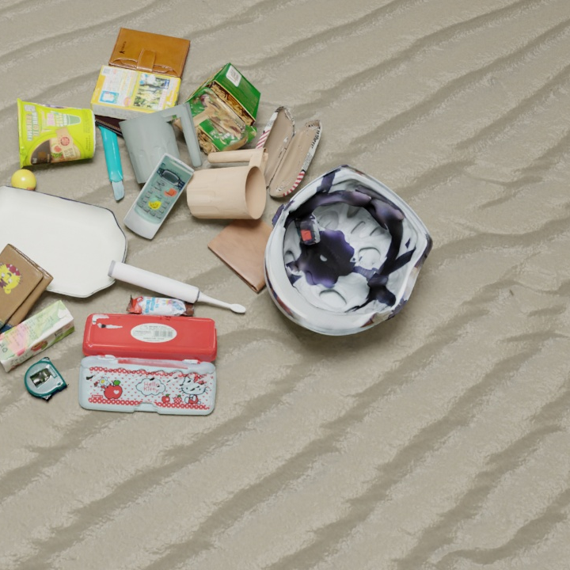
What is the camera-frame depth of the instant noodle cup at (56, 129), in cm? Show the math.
Edges: (18, 133), (95, 133)
True span across the line of sight ≈ 12.7 cm
Span in pixels = 95 - 18 = 77 px
Focal length ≈ 730 px
Distance from the camera = focal length · true span / span in pixels = 730 · 12.7 / 77 = 120.4 cm
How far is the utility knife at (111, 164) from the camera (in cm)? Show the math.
Edges: (107, 128), (121, 200)
True span across the line of sight ≈ 12.4 cm
Span in pixels = √((121 - 107)² + (200 - 128)²) = 73 px
Distance from the camera = focal length · true span / span in pixels = 730 · 12.4 / 73 = 124.0 cm
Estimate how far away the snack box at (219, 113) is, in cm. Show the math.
Edges: (227, 62), (227, 150)
True span across the line of sight ≈ 14.7 cm
Span in pixels = 150 - 62 = 88 px
Distance from the camera = focal length · true span / span in pixels = 730 · 14.7 / 88 = 121.9 cm
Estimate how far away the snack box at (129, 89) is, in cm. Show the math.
Edges: (94, 89), (177, 102)
True span across the line of sight ≈ 14.3 cm
Span in pixels = √((177 - 94)² + (102 - 89)²) = 84 px
Distance from the camera = focal length · true span / span in pixels = 730 · 14.3 / 84 = 124.3 cm
